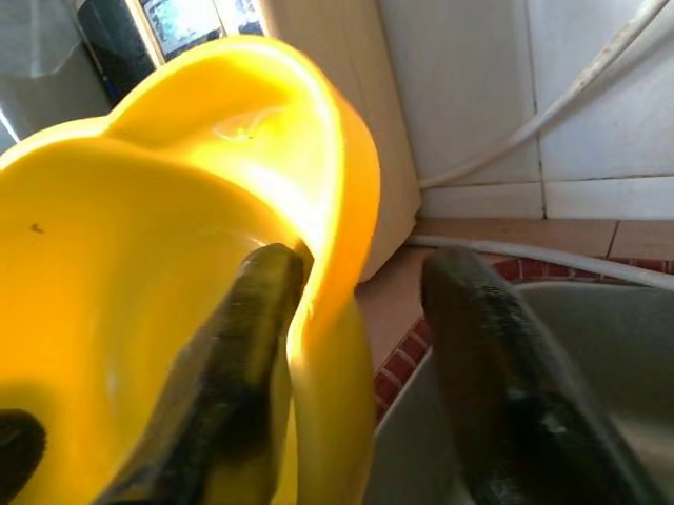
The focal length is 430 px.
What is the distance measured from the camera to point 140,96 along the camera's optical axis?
0.269 ft

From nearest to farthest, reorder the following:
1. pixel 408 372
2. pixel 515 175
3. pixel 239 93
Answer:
pixel 239 93, pixel 408 372, pixel 515 175

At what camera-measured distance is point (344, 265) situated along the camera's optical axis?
0.066m

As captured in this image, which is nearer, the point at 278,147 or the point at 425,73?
the point at 278,147

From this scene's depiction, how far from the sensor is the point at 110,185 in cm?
10.9

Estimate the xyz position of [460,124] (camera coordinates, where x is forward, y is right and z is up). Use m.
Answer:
(0.390, 0.117, 0.112)

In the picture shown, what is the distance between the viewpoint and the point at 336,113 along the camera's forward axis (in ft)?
0.214

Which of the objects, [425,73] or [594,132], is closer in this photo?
[594,132]

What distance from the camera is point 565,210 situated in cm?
36.9

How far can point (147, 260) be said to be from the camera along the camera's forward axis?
12.9 cm

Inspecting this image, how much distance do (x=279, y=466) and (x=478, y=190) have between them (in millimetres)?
381

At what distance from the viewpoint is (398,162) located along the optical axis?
376 mm

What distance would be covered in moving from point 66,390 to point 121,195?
6.3 cm

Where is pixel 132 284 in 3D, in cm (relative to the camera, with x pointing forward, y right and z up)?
(13.1, -6.3, -1.2)

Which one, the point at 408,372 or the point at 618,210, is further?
the point at 618,210

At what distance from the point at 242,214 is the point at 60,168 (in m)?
0.044

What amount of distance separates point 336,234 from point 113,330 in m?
0.102

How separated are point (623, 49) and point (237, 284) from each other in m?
0.340

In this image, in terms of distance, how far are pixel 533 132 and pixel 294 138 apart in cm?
31.9

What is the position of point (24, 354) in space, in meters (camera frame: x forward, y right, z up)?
(0.119, -0.087, -0.031)

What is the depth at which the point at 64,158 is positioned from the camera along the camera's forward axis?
0.098 m

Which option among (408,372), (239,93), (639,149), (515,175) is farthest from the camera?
(515,175)

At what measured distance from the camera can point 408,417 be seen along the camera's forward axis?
27.1cm
